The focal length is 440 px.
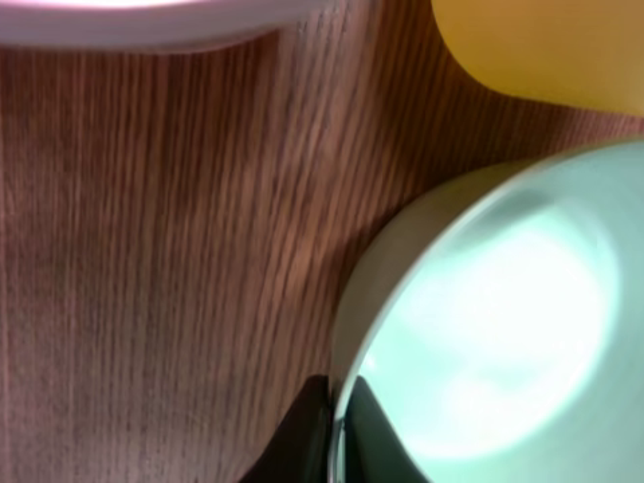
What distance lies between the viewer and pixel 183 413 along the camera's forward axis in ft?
0.405

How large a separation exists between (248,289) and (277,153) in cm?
3.7

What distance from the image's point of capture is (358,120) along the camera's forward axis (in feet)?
0.370

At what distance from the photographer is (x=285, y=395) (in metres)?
0.129

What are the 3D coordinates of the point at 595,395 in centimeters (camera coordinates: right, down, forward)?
(8.9, 5.0, 13.6)

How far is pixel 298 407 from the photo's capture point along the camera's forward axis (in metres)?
0.077

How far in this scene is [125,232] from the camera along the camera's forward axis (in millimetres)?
107

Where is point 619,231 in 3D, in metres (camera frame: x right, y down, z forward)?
(0.085, -0.003, 0.119)

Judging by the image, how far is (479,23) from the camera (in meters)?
0.093

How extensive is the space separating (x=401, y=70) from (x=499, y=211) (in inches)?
1.81

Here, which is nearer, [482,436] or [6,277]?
[6,277]

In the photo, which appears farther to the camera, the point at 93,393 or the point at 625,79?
the point at 93,393

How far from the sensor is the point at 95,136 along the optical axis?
101 mm

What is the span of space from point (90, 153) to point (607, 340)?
0.517 ft

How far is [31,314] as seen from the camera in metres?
0.108

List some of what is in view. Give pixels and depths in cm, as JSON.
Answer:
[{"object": "round pale green bowl", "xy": [515, 309], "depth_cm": 12.9}]

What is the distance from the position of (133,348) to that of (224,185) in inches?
1.93

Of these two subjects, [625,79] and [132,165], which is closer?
[625,79]
